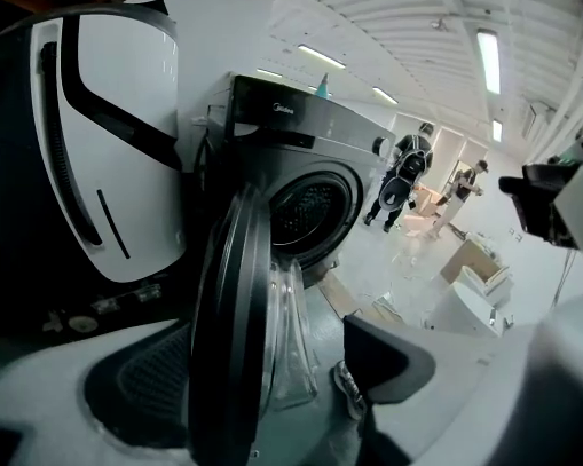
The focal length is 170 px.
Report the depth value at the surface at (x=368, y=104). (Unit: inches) 204.7 inches.
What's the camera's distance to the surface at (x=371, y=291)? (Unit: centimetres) 150.2 centimetres.
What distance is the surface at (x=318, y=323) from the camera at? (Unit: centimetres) 83.7 centimetres.
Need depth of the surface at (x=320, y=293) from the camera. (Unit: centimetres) 98.4 centimetres.
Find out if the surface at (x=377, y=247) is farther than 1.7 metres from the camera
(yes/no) Yes.
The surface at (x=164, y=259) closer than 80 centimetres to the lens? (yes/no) Yes.
